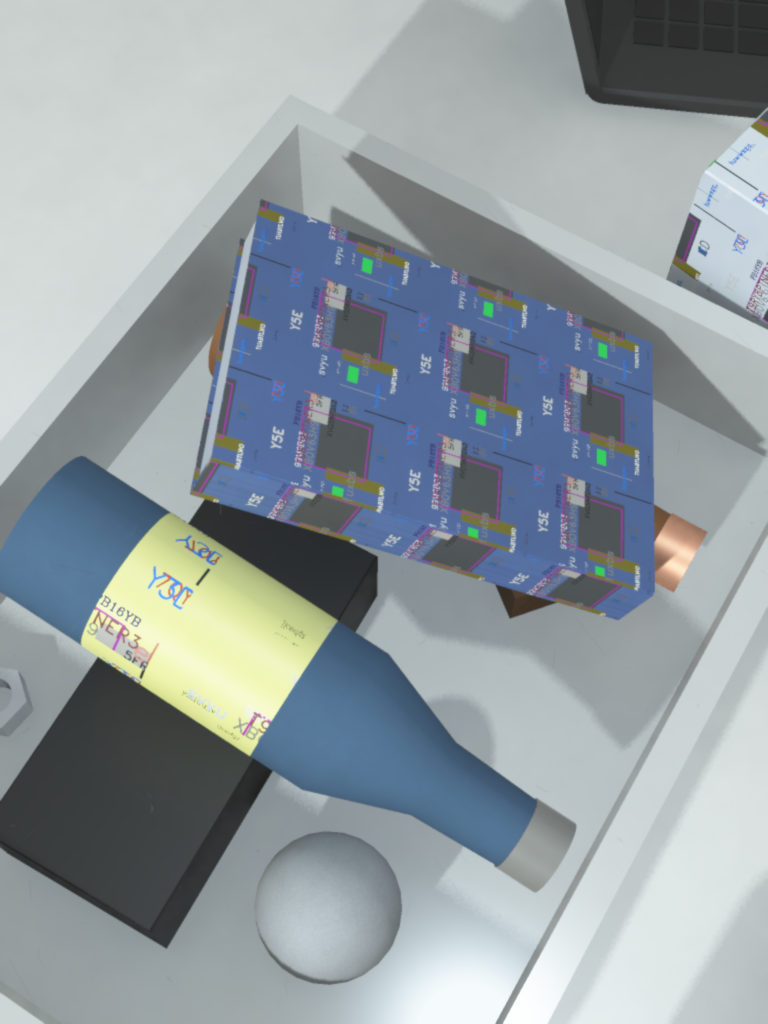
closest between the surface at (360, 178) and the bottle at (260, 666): bottle at (260, 666)
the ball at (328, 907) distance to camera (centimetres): 50
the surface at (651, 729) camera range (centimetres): 59
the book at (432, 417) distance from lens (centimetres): 53
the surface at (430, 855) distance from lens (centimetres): 56
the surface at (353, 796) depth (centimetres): 50
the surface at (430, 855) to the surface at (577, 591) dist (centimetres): 13
